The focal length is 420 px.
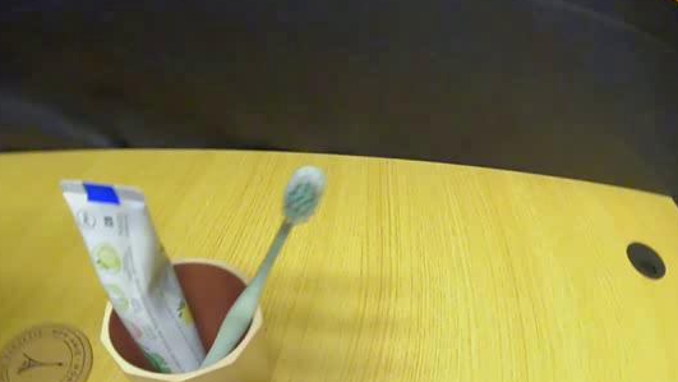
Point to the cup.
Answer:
(195, 367)

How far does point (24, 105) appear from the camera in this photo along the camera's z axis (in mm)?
425

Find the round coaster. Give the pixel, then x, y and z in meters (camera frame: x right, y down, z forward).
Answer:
(41,366), at (-0.201, 0.141, 0.206)

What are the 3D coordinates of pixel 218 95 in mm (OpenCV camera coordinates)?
(-122, -119, 417)

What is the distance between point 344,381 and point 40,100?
1.677ft

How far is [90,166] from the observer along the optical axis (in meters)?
0.47

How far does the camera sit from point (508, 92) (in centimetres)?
38.0

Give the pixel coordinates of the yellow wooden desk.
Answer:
(492, 328)

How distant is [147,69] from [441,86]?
0.30m

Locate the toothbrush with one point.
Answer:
(268, 265)

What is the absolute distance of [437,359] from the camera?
24.0 centimetres

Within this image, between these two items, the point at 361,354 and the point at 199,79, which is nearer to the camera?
the point at 361,354

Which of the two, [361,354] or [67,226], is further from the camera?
[67,226]

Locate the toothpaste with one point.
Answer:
(132, 275)

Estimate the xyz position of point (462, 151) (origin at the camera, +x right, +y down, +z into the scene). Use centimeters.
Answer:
(14.1, -5.1, 44.5)

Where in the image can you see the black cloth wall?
(262, 47)

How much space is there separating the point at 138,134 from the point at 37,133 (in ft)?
0.58

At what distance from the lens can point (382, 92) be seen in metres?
0.40

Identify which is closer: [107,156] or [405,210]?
[405,210]

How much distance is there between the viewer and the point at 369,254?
1.090 feet

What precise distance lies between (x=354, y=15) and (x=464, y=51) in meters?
0.11

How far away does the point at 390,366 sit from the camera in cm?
23.6

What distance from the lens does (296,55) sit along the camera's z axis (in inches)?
14.60
